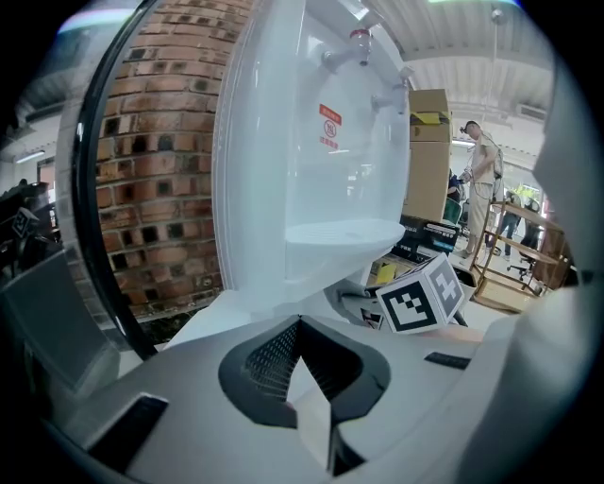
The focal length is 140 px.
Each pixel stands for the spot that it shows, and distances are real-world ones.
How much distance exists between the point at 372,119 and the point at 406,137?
8.9 cm

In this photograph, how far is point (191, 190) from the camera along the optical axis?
1.019 ft

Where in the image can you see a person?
[484,166]

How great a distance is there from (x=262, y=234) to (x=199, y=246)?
0.393m

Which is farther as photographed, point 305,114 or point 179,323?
point 179,323

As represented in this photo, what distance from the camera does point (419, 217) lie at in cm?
32.4

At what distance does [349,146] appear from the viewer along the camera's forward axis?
14.9 centimetres

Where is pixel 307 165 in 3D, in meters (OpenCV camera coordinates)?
(0.005, -0.067, 0.122)

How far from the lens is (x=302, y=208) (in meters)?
0.133

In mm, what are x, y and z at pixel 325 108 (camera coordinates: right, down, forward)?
(23, -133, 113)

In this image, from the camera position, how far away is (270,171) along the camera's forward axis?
7.7 centimetres

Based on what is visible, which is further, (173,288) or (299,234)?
(173,288)

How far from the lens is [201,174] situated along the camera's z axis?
0.315m

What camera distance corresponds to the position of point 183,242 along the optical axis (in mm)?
332

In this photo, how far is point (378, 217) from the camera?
0.784 feet

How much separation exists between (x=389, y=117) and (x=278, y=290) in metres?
0.311

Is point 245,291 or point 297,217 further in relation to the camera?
point 297,217

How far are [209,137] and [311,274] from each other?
435 mm
